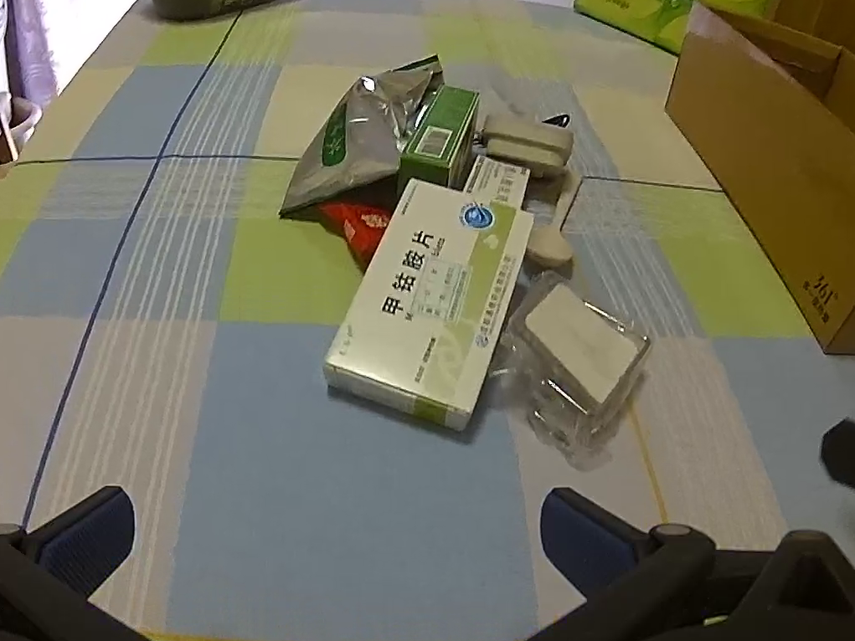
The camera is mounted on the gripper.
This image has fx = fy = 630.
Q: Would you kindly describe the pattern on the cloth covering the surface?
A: The cloth has a plaid pattern of blue, green and cream blocks with thin lines.
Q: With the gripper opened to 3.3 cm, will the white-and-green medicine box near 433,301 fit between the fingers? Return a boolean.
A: False
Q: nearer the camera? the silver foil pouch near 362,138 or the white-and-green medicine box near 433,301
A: white-and-green medicine box
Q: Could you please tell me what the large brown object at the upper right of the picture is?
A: An open cardboard box
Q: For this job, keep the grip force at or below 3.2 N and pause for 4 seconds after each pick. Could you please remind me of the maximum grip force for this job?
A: 3.2 N
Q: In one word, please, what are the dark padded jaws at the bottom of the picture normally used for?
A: Gripping
